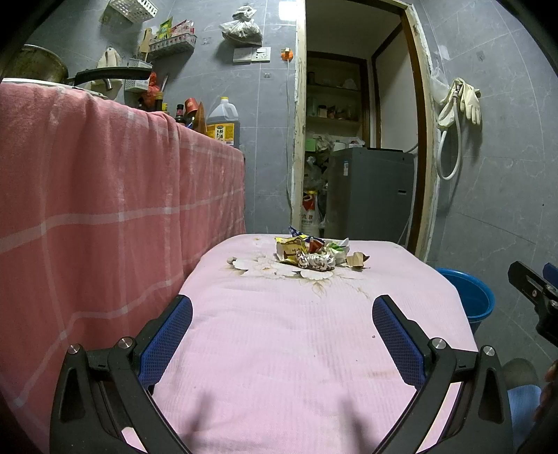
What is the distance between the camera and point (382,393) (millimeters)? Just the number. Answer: 130
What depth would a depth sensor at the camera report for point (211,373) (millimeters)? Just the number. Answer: 156
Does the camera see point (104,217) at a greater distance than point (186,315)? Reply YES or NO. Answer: YES
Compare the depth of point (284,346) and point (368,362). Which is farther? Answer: point (284,346)
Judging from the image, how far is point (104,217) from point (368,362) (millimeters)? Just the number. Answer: 288
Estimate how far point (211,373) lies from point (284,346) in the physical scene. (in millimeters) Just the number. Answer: 78
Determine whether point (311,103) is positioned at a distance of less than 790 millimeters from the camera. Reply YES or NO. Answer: NO
